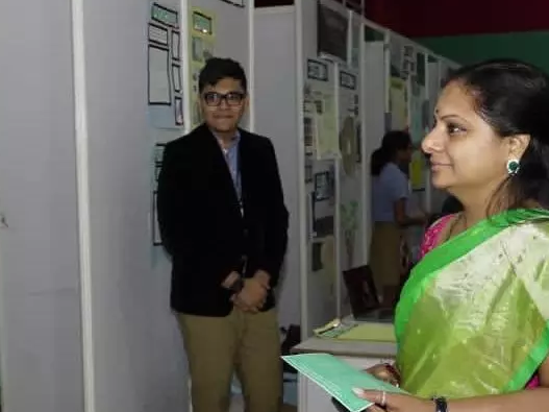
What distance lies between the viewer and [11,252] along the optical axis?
416 centimetres

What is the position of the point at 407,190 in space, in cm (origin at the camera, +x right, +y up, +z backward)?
(91, 10, -708)

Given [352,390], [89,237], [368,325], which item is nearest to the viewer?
[352,390]

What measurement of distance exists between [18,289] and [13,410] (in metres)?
0.54

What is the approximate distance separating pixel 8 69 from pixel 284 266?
72.5 inches

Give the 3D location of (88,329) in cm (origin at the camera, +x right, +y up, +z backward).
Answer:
(-60, -40, -310)

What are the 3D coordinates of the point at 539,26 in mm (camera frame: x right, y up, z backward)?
(3105, 2114, -12484)

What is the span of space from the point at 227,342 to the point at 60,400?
1.01m

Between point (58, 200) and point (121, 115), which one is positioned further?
point (58, 200)

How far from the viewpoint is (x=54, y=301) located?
13.5 feet

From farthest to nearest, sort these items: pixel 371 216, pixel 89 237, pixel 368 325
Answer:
pixel 371 216, pixel 368 325, pixel 89 237

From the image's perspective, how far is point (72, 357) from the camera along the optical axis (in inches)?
162

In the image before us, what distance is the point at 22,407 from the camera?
13.6 feet

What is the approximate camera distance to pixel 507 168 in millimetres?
1708

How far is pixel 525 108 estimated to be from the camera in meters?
1.69

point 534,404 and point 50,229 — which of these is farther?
point 50,229

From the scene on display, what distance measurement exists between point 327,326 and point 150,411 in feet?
2.41

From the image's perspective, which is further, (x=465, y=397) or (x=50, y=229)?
(x=50, y=229)

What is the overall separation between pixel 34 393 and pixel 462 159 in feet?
9.62

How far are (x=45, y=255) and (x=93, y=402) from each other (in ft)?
3.83

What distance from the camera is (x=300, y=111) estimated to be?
5.29 m

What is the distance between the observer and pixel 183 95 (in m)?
3.88

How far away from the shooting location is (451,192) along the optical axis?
1.74 meters
